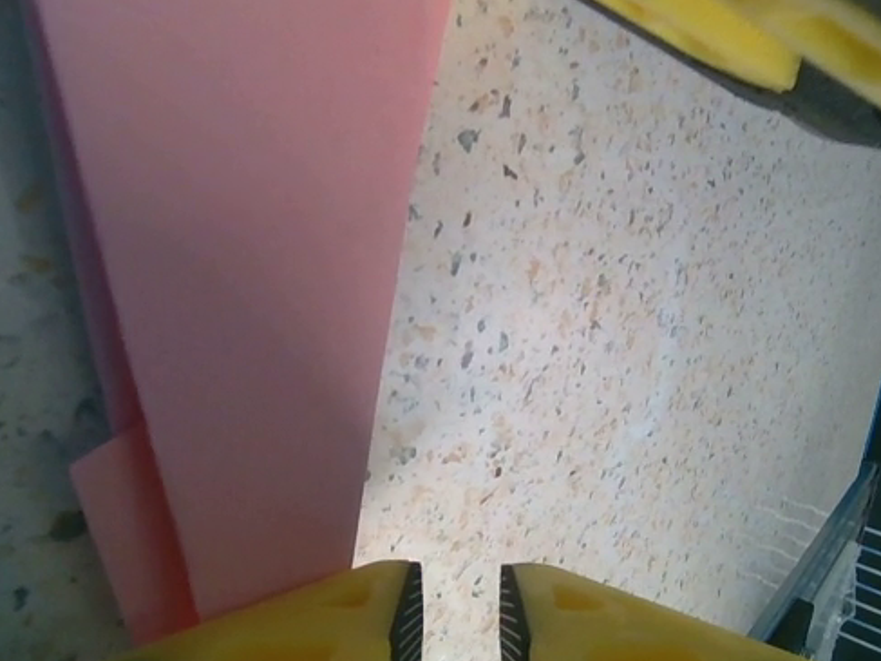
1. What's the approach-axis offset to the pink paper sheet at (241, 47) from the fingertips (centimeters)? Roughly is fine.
Approx. 1 cm.
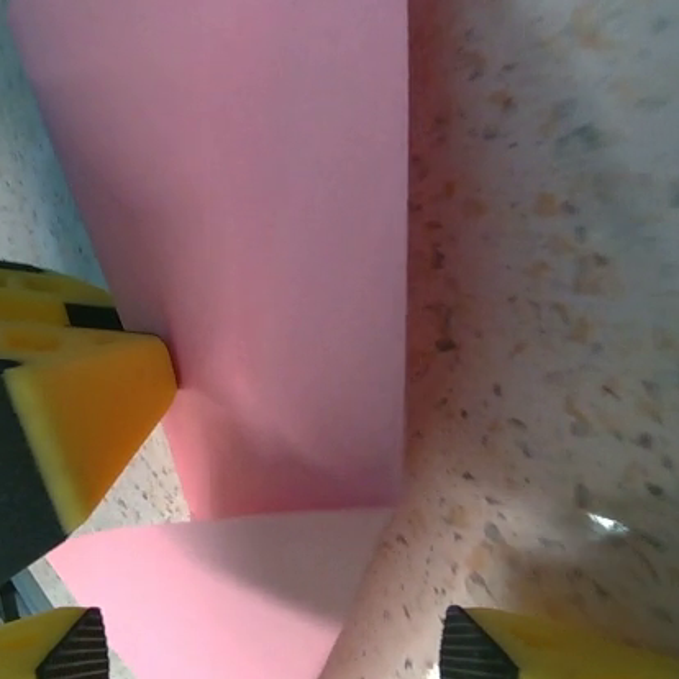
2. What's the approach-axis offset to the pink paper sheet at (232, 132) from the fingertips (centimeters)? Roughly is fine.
Approx. 5 cm.
